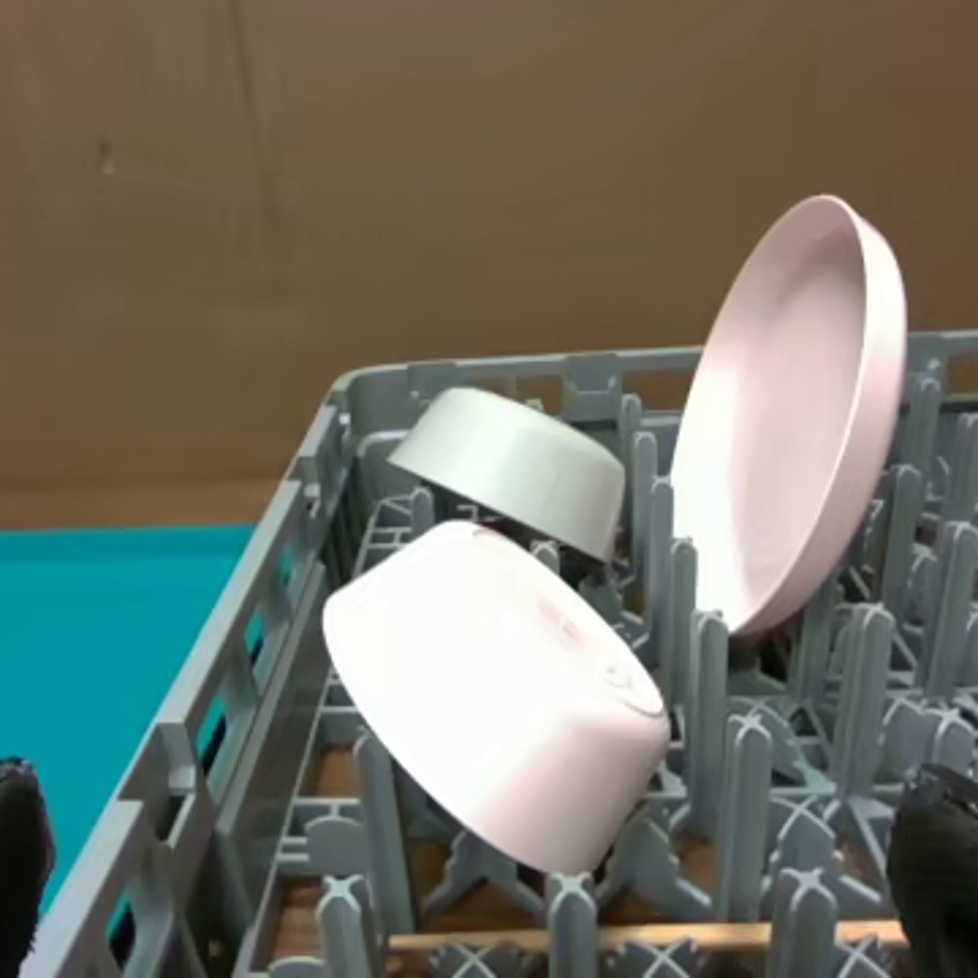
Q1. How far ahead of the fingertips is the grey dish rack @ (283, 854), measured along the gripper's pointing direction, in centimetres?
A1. ~15.2 centimetres

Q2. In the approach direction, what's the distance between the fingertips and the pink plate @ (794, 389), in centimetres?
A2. ~29.0 centimetres

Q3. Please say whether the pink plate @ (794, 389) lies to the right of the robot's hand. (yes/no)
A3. yes

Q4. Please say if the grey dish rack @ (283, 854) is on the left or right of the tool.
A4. left

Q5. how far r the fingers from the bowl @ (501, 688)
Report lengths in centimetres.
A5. ~14.1 centimetres

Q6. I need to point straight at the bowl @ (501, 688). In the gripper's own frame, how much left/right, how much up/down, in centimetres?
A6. right by 0.9 centimetres, down by 7.5 centimetres

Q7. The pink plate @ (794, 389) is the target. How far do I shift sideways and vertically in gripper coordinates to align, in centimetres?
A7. right by 13.9 centimetres, down by 4.8 centimetres

